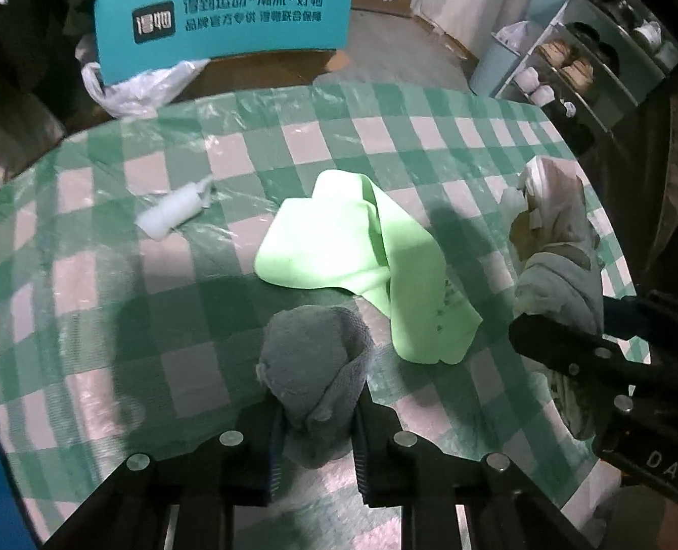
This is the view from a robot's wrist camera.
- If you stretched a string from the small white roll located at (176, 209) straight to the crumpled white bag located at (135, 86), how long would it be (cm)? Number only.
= 27.0
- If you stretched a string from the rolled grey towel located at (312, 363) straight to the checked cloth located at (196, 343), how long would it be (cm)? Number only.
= 8.5
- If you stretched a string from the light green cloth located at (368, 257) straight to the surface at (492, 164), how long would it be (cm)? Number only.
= 19.0
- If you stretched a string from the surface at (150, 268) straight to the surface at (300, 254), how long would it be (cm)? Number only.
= 8.9
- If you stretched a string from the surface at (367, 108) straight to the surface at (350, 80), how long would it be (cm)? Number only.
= 76.4
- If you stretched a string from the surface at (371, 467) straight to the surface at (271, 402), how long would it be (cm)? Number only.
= 4.0
